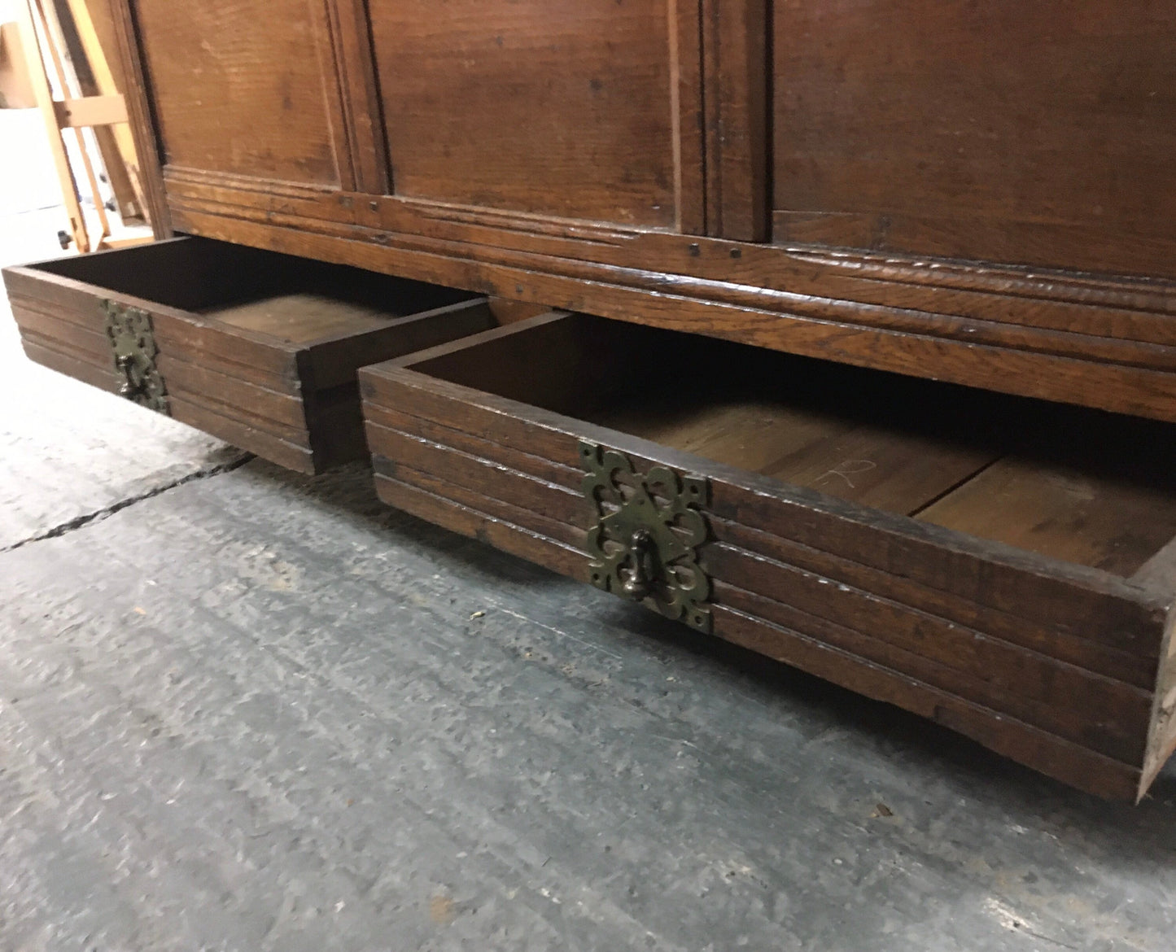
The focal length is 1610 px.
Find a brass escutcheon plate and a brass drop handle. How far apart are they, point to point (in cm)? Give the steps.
Brass escutcheon plate: pixel (648, 534), depth ~ 94.1 cm
Brass drop handle: pixel (641, 565), depth ~ 94.6 cm
Gap in the image plane ~ 1.9 cm
Depth gap = 94.6 - 94.1 = 0.5 cm
Straight-line distance = sqrt(gap in the image plane**2 + depth gap**2) = sqrt(1.9**2 + 0.5**2) = 2.0 cm
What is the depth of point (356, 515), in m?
1.38
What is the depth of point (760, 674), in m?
1.08
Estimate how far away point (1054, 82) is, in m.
0.83
